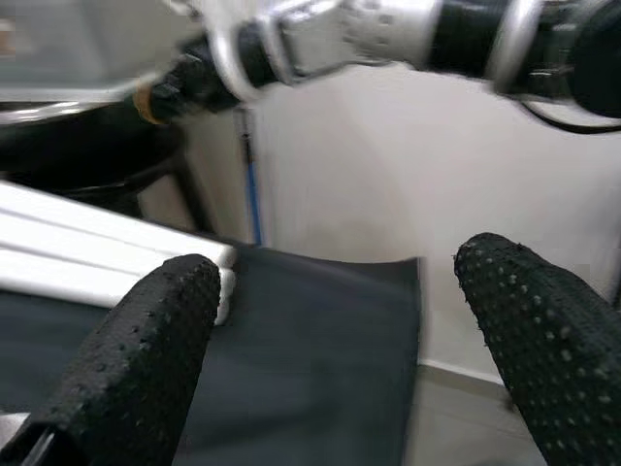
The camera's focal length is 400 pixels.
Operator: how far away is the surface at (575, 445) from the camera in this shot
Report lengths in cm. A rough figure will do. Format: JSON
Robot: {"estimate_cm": 6}
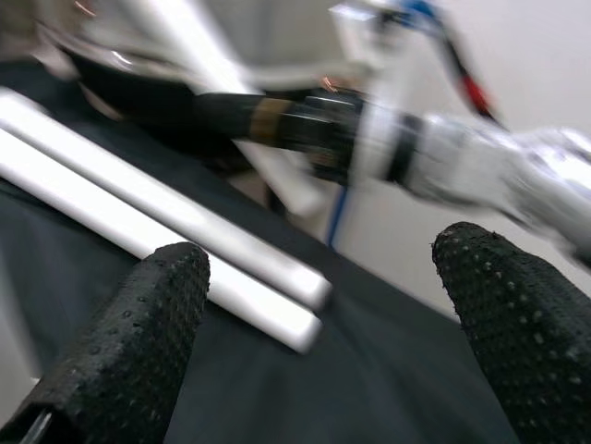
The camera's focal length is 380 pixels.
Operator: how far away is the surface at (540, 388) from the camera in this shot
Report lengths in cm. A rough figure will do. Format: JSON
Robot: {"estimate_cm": 6}
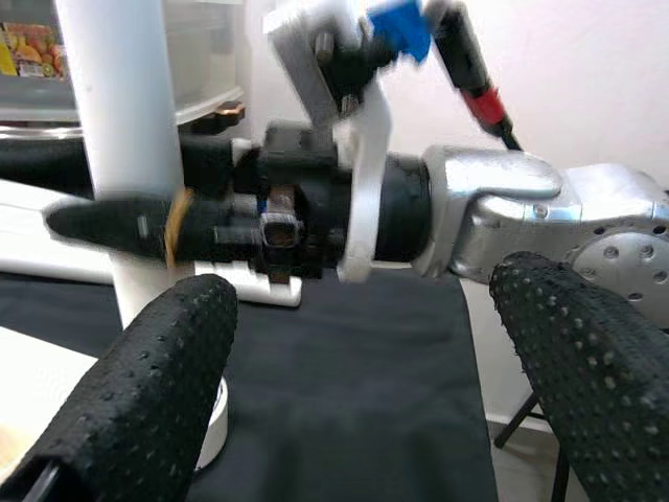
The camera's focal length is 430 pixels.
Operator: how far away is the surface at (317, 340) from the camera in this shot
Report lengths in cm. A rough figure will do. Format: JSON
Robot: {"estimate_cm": 35}
